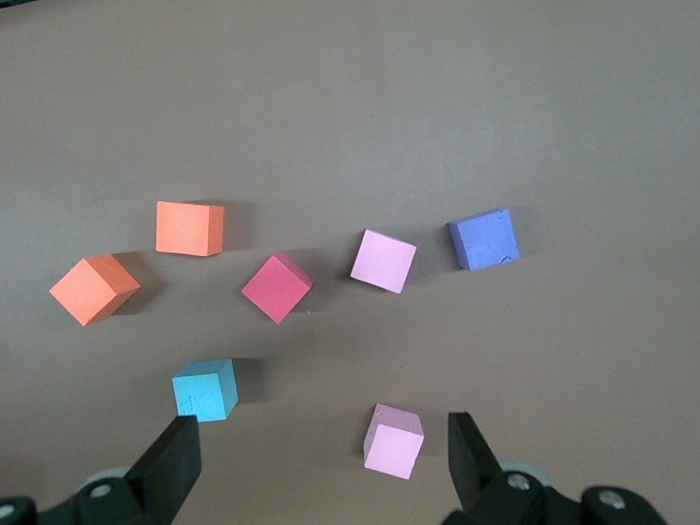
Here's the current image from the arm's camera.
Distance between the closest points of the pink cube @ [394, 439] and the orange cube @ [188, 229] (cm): 28
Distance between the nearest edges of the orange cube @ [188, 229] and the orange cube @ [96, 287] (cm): 7
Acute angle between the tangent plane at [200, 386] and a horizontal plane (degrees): 2
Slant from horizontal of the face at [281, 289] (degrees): 1
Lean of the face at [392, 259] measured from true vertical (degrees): 89
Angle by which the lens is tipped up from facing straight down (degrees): 7
